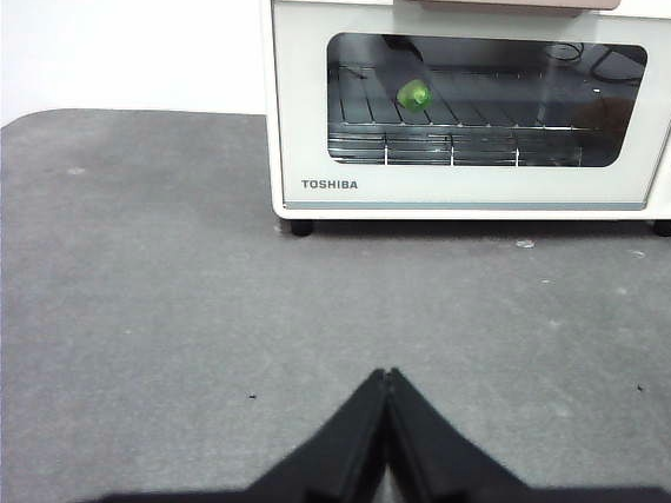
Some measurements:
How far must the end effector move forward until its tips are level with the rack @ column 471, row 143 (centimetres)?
29.2 cm ahead.
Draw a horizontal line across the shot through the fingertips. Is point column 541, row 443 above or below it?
In the shot, point column 541, row 443 is below the fingertips.
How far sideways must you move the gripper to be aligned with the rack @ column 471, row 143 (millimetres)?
Close to 63 mm to the right.
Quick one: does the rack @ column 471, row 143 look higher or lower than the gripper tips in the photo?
In the photo, the rack @ column 471, row 143 appears higher than the gripper tips.
